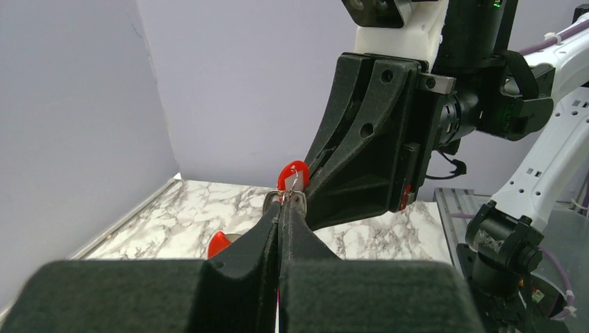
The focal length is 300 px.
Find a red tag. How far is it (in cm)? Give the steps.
Pixel: (297, 168)
Opposite edges: (279, 175), (309, 176)
Size in the image = √((309 - 279)² + (176 - 175)²) = 30 px
Real size ≈ 1.8 cm
Depth = focal length · real size / size in the image = 300 · 1.8 / 30 = 18.0 cm
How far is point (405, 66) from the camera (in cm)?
16.8
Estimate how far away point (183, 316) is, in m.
0.030
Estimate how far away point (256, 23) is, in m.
0.693
